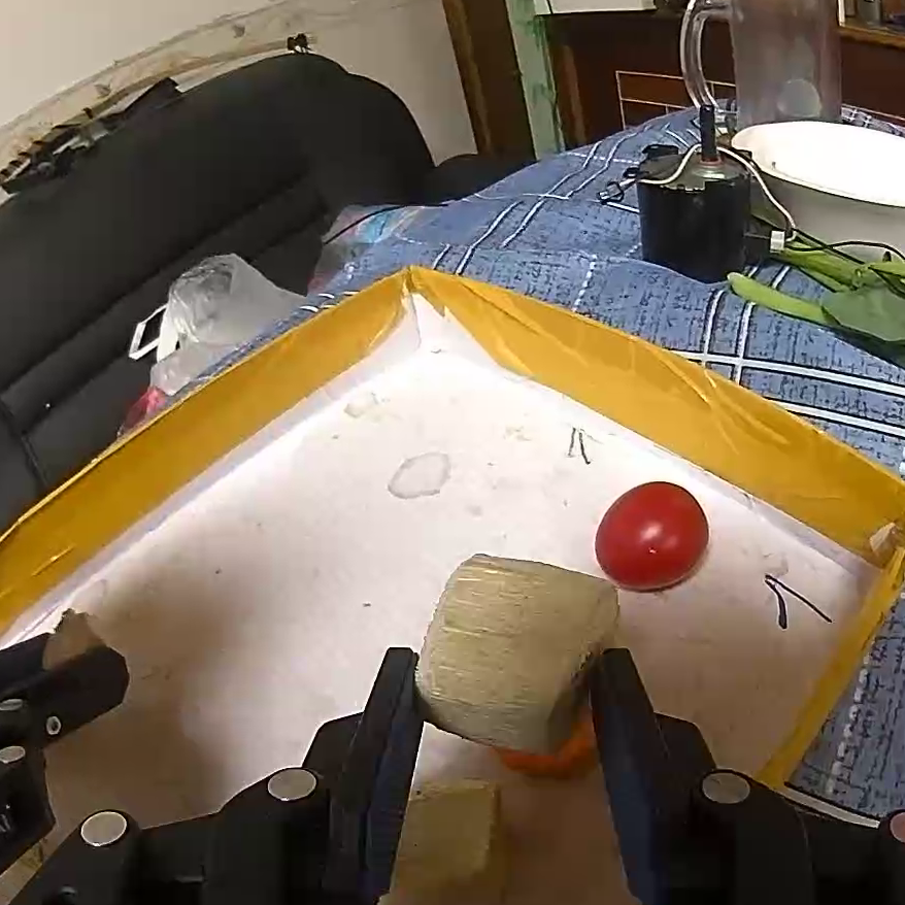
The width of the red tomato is three centimetres.
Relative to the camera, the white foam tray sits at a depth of sixteen centimetres.
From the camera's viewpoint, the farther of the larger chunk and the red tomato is the red tomato.
